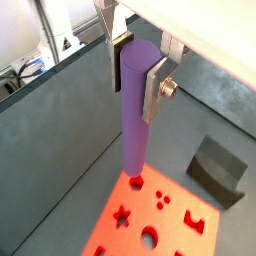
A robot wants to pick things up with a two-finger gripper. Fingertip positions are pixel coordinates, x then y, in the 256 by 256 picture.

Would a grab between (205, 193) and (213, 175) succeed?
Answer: Yes

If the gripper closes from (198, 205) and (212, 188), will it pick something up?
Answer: No

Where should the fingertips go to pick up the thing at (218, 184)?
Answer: [[200, 187], [207, 168]]

